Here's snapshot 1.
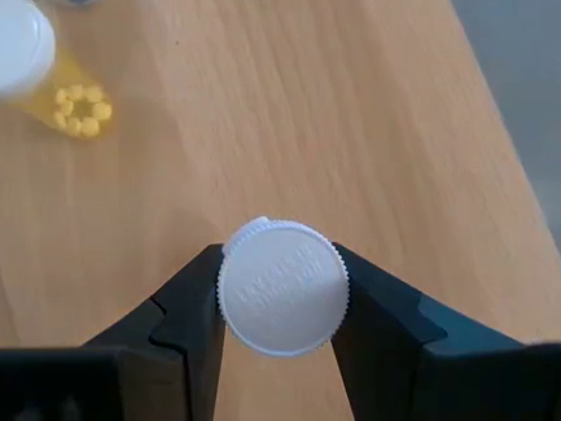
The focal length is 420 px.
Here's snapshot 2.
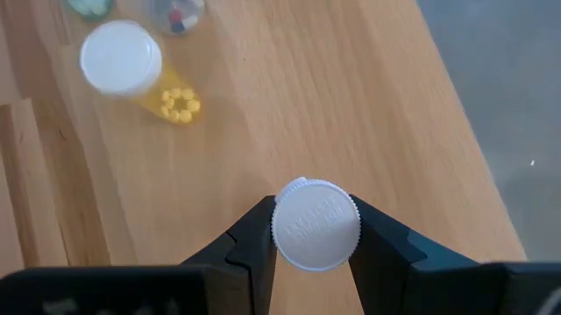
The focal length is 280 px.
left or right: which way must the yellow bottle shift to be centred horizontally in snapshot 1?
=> right
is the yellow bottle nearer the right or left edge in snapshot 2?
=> left
